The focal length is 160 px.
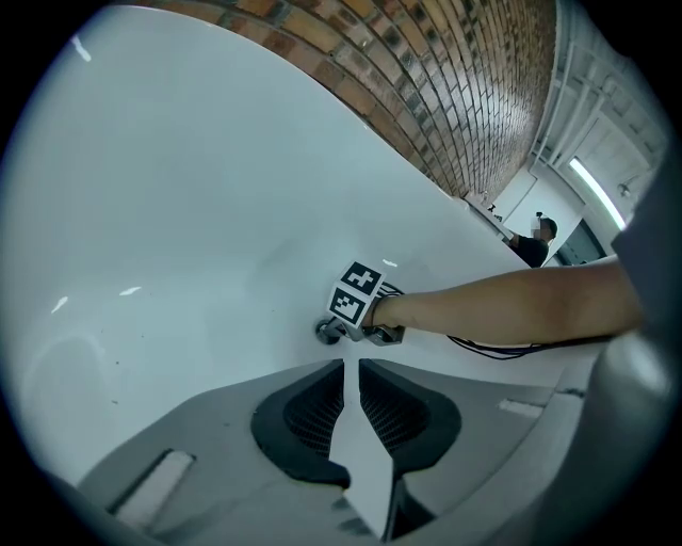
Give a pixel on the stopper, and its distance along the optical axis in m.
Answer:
[325,332], 0.368 m

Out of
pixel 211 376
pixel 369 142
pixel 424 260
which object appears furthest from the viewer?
pixel 424 260

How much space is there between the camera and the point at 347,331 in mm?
282

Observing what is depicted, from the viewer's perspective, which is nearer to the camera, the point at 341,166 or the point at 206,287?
the point at 206,287

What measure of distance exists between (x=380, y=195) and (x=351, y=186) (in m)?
0.088

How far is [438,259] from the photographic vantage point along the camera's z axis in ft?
1.370

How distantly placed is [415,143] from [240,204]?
1.910ft

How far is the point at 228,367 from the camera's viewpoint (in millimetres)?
272

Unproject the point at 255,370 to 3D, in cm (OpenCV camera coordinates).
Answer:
(-19.2, 21.1, 29.5)

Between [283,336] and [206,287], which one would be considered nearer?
[206,287]

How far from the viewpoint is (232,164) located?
20.3cm

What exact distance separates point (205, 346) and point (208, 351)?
0.013 m

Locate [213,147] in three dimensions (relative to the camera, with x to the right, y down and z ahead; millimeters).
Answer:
(-196, -192, 166)

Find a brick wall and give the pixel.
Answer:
(448,76)

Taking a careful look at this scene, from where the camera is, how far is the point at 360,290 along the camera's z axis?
0.238 metres

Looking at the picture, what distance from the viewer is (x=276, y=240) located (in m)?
0.347

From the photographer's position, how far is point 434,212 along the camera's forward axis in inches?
15.45

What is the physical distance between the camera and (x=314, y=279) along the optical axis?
41.5 centimetres

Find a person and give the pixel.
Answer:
[530, 242]

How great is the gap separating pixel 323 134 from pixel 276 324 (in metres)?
0.413
